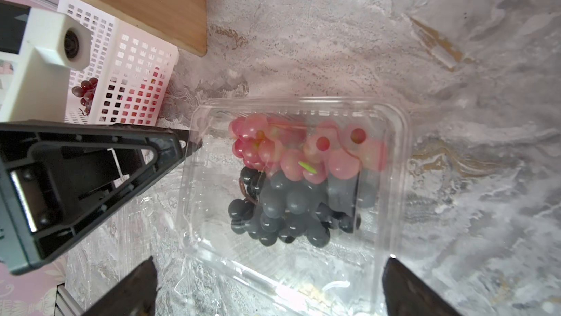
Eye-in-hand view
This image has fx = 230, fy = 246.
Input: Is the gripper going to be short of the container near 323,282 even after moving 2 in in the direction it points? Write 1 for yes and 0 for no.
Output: 1
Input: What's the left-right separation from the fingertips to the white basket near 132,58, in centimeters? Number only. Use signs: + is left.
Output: +18.0
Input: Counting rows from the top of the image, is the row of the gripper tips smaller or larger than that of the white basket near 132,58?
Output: larger
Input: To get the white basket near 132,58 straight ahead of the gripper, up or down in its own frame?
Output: up
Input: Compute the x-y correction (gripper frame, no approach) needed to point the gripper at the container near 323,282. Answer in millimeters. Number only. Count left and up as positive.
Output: [-50, -105]
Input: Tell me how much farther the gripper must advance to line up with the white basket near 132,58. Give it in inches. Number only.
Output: 10.0
